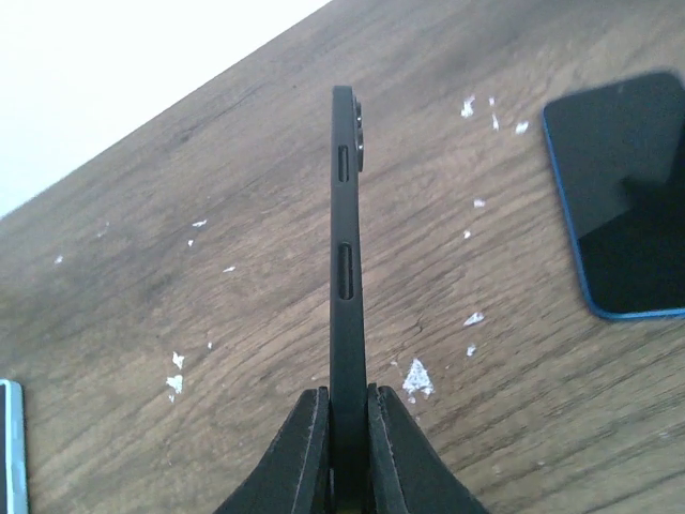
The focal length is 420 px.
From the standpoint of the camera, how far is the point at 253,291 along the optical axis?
0.29 m

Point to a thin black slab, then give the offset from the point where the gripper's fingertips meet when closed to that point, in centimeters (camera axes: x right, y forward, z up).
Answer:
(345, 268), offset (-0.1, 0.5, 3.3)

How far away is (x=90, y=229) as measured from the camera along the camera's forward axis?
17.05 inches

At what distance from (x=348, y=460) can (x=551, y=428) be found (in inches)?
5.42

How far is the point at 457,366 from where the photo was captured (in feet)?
0.68

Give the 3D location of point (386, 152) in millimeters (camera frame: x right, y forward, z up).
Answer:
(30, 310, 80)

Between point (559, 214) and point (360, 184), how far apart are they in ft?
0.44

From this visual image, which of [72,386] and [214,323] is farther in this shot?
[72,386]

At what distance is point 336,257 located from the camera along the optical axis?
10.2 centimetres

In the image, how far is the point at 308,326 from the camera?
25.8 cm

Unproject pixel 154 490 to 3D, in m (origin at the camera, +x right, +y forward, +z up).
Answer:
(-0.112, 0.242, -0.134)

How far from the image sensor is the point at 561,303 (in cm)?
20.3

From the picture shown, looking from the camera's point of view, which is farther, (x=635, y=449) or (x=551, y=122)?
(x=551, y=122)

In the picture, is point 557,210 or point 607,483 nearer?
point 607,483

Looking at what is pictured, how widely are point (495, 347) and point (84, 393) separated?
0.960ft

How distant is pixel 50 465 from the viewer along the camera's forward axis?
0.28 metres

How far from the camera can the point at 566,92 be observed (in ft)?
0.89

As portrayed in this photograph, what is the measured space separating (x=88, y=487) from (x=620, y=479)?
293 mm
